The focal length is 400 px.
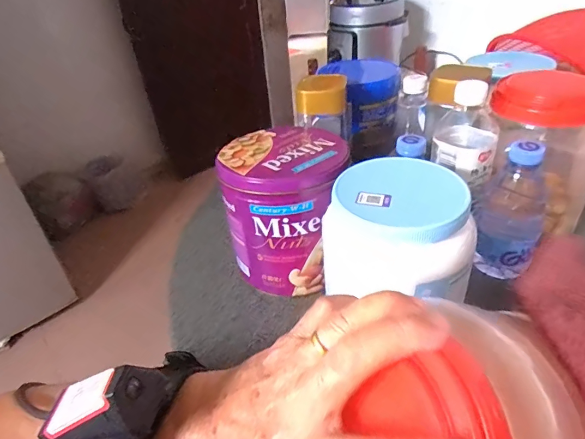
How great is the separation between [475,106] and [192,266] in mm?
399

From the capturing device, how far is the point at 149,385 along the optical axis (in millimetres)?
216

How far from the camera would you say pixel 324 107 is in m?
0.513

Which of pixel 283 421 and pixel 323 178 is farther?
pixel 323 178

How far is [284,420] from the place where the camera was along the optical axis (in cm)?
19.7

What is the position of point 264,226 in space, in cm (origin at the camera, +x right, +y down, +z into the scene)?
(-3.1, 0.7, 43.0)

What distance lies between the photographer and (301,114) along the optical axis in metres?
0.514

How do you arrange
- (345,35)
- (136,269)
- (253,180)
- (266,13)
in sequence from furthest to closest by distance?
(266,13) > (136,269) > (345,35) > (253,180)

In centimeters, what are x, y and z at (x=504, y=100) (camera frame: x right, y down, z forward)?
(24.5, -13.8, 46.6)

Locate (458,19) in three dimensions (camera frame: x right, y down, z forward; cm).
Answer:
(54.4, -65.7, 130.2)

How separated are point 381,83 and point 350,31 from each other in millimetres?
755

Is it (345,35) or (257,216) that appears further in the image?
(345,35)

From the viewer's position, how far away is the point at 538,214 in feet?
1.411

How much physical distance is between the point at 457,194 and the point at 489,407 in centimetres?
21.4

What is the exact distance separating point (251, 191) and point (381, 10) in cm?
103.7

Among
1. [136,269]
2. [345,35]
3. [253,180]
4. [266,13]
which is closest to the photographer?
[253,180]

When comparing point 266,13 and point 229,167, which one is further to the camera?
point 266,13

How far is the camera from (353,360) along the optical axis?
0.593ft

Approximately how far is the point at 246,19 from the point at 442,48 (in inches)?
44.45

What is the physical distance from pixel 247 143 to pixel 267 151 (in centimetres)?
3.4

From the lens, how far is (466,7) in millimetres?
1279

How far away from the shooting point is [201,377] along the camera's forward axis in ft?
0.833

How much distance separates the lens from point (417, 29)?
137.0 centimetres
